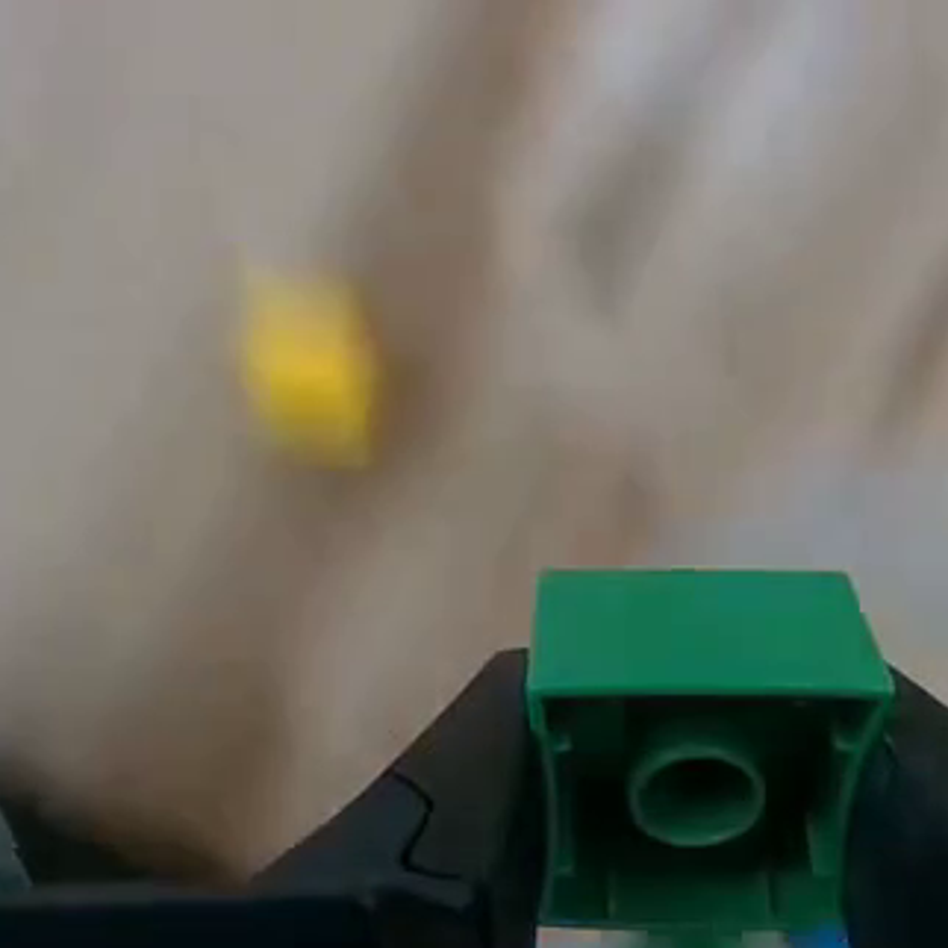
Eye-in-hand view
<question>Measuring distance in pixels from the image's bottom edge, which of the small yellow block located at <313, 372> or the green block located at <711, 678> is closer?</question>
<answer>the green block</answer>
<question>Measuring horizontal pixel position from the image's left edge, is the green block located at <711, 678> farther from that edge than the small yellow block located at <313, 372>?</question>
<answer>yes</answer>
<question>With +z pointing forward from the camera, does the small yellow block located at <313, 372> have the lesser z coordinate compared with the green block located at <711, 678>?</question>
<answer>no</answer>
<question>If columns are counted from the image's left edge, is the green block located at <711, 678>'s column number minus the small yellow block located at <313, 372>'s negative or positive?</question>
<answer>positive</answer>
